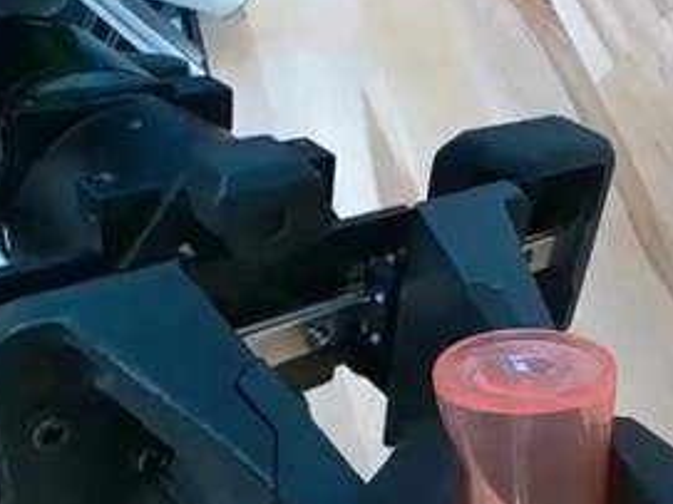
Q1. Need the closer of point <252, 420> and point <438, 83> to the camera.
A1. Point <252, 420>.

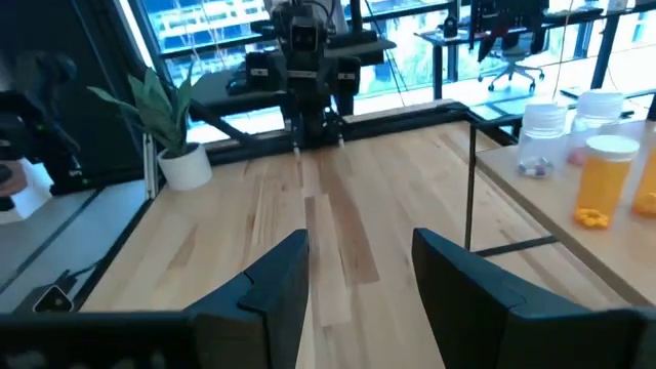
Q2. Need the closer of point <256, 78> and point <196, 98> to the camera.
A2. Point <256, 78>.

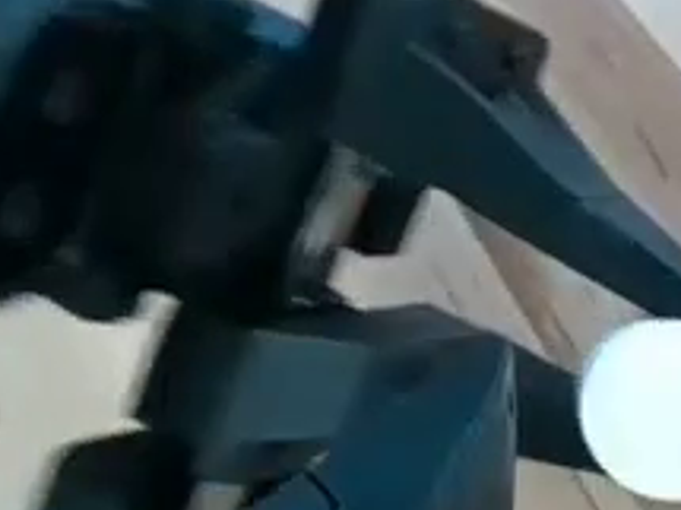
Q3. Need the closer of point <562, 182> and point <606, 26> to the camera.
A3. Point <562, 182>.

